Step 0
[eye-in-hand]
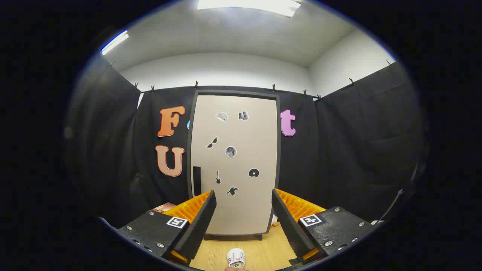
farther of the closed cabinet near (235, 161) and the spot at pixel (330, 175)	spot at pixel (330, 175)
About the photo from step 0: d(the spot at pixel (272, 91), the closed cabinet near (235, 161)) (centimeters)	96
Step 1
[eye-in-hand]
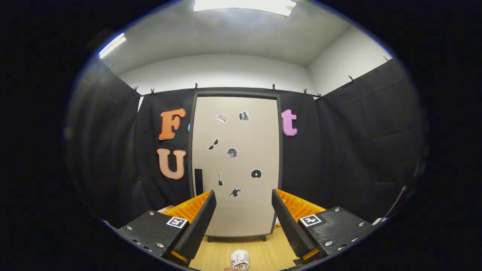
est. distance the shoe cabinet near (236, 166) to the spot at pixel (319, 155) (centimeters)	99
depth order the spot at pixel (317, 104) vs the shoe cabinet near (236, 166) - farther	spot at pixel (317, 104)
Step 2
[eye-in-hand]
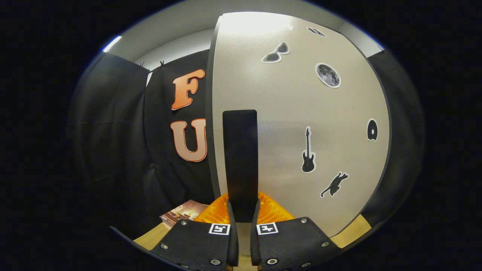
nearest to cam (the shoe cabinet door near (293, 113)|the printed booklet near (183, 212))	shoe cabinet door
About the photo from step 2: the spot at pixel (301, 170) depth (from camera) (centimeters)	13
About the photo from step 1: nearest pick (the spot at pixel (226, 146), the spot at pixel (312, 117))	spot at pixel (226, 146)
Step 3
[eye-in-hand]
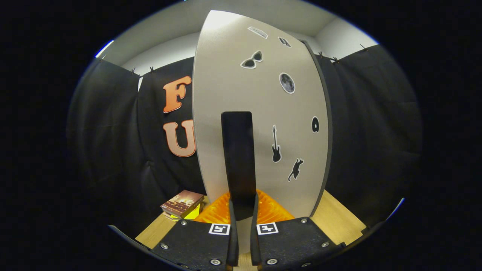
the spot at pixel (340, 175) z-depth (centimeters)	75
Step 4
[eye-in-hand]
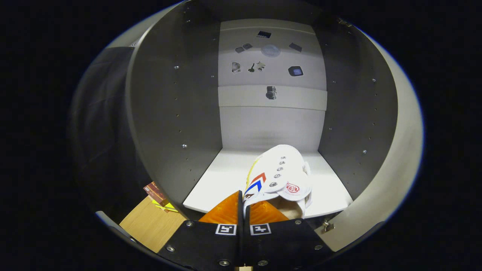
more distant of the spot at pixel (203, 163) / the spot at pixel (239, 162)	spot at pixel (239, 162)
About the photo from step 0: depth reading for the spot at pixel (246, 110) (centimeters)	47
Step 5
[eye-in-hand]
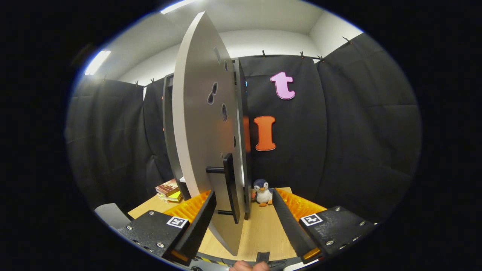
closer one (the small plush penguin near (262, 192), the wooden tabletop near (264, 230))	wooden tabletop
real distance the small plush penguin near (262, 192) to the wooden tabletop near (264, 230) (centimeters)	25
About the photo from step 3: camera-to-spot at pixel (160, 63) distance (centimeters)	74
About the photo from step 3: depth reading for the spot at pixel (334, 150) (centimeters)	74
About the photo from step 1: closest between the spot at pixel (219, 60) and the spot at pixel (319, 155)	spot at pixel (319, 155)
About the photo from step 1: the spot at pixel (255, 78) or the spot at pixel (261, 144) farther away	spot at pixel (255, 78)
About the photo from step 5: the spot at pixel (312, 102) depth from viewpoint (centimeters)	74
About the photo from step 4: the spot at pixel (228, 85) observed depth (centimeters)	32
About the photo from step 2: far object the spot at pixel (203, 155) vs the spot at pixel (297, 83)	spot at pixel (203, 155)
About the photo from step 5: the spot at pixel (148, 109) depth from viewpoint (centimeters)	93
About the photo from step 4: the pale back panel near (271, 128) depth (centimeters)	35
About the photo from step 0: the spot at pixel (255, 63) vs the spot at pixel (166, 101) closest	spot at pixel (166, 101)
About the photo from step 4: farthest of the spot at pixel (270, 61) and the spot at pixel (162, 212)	spot at pixel (162, 212)
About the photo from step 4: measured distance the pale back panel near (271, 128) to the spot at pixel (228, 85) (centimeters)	19
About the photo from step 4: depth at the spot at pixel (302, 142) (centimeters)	36
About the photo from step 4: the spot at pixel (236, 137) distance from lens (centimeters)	38
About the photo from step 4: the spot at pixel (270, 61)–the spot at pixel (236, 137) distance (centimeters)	28
